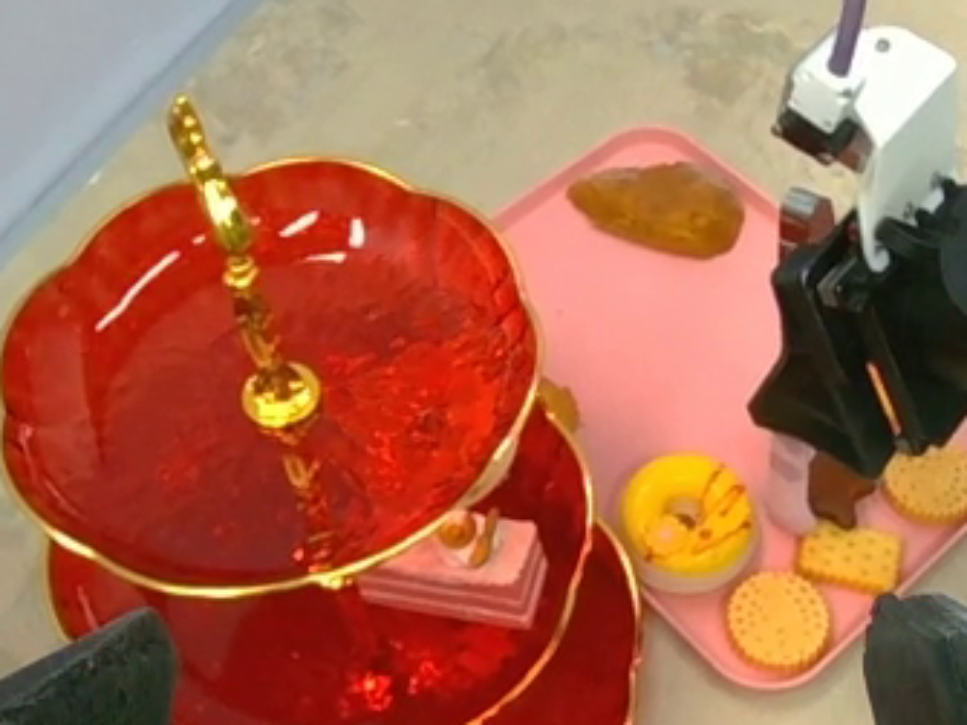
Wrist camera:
- If the camera were level and pointing due north, would the yellow doughnut located at (682, 498) be toward the west or east? Return JSON.
- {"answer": "east"}
- Which vertical edge of the picture, right or left, is furthest from the yellow doughnut located at (682, 498)? Return JSON.
- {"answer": "left"}
